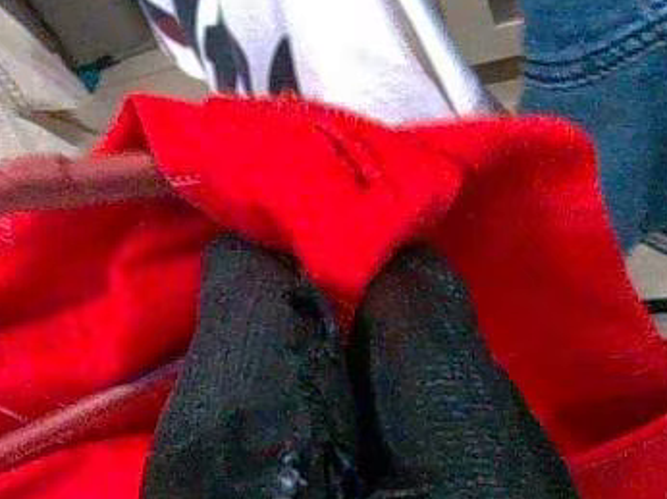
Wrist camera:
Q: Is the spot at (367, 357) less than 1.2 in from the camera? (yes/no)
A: no
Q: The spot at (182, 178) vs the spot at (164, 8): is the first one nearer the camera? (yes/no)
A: yes
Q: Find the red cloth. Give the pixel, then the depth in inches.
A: (359, 195), 2.9 in
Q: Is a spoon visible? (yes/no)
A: no
